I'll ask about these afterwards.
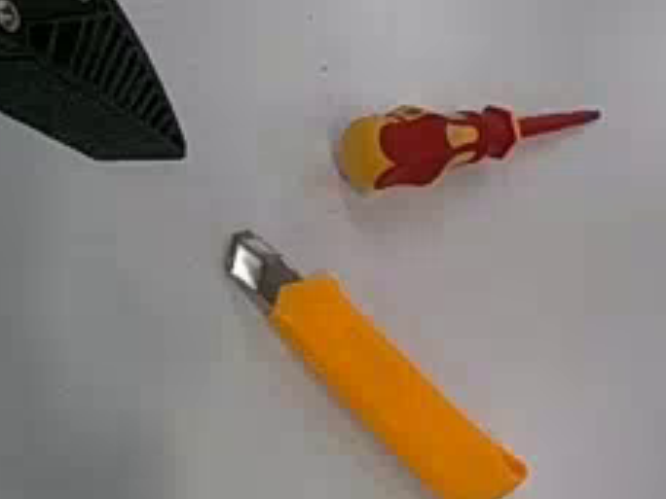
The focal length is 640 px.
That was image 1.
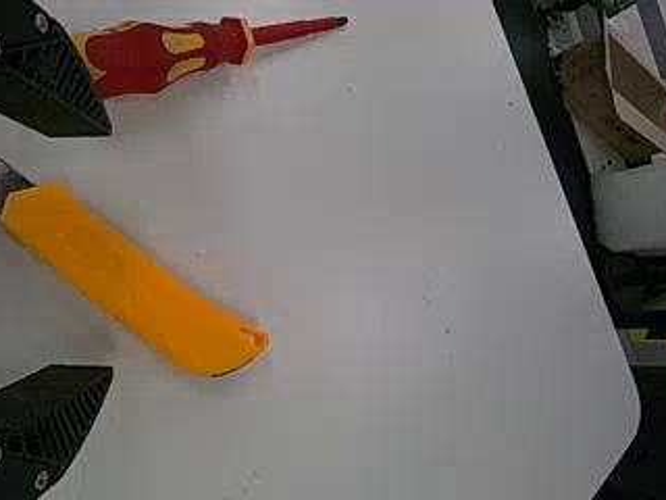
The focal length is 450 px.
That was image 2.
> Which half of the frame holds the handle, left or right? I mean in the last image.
left
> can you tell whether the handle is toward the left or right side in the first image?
right
